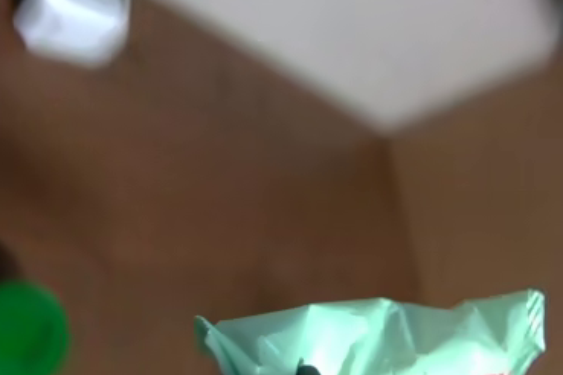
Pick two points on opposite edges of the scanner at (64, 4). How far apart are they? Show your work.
Physical size ≈ 9.6 cm
Edge pixels: (19, 4), (128, 4)
Apparent size = 128 - 19 = 109 px
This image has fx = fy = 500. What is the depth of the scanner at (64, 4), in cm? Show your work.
Distance from the camera = focal length × physical size / apparent size = 500 × 9.6 / 109 = 44.0 cm
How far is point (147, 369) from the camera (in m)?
0.463
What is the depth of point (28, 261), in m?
0.402
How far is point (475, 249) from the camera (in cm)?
95.8
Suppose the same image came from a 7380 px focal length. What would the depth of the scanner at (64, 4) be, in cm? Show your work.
Distance from the camera = focal length × physical size / apparent size = 7380 × 9.6 / 109 = 650.0 cm
